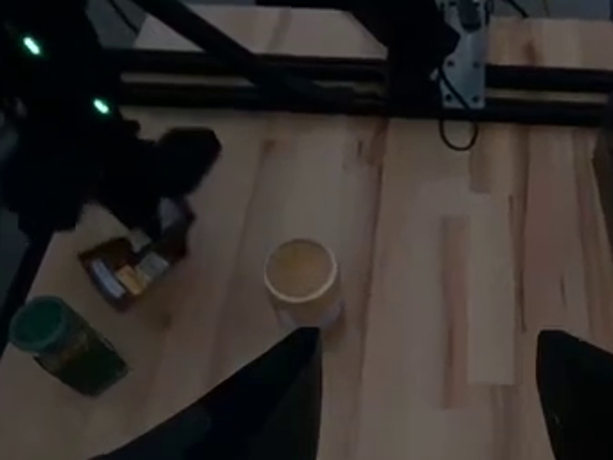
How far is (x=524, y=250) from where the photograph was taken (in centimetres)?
56.3

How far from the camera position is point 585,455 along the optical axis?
3.16 inches

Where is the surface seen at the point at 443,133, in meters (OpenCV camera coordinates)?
(0.158, -0.110, 0.656)

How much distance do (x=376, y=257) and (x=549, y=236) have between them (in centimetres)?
17.8

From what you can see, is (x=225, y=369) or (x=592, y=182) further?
(x=592, y=182)

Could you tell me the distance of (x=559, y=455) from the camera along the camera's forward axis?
0.292 ft

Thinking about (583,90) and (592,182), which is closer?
(592,182)

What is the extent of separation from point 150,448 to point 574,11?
7.995 feet

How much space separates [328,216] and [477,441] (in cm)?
26.7

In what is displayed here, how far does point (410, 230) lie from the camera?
1.938 ft

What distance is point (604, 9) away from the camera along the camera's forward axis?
6.834 ft

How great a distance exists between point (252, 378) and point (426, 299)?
0.482 m

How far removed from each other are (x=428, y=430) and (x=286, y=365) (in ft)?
1.430

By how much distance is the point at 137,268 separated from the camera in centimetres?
57.4

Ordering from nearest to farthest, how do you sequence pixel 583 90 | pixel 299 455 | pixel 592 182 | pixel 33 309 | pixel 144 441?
1. pixel 144 441
2. pixel 299 455
3. pixel 33 309
4. pixel 592 182
5. pixel 583 90

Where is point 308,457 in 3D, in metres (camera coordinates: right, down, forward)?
(0.000, 0.037, 0.094)

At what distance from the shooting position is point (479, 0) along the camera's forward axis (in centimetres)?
74.2

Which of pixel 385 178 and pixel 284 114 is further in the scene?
pixel 284 114

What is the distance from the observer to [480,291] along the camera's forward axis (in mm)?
544

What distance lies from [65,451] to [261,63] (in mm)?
432

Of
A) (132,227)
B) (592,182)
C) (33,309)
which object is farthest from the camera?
(592,182)

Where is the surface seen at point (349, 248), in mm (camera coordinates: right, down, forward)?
(45, 19, 587)

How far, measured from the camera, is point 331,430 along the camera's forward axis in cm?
49.3
